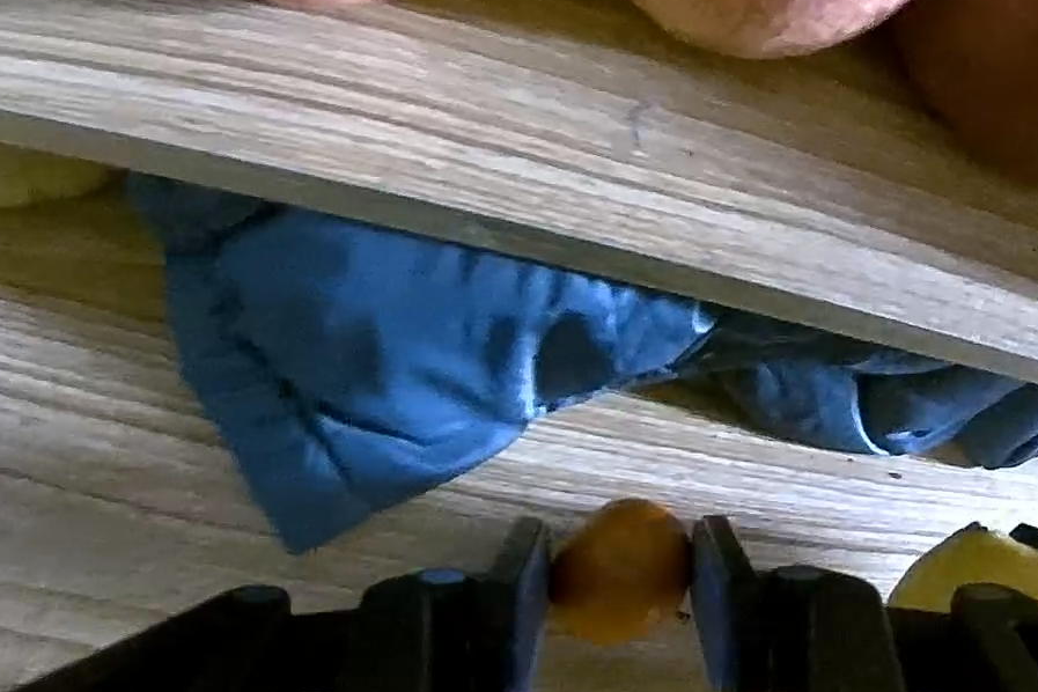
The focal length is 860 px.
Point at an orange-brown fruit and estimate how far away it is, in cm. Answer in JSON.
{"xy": [620, 576], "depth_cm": 14.3}
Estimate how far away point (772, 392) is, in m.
0.19
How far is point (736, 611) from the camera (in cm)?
10.6
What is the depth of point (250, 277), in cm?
14.3
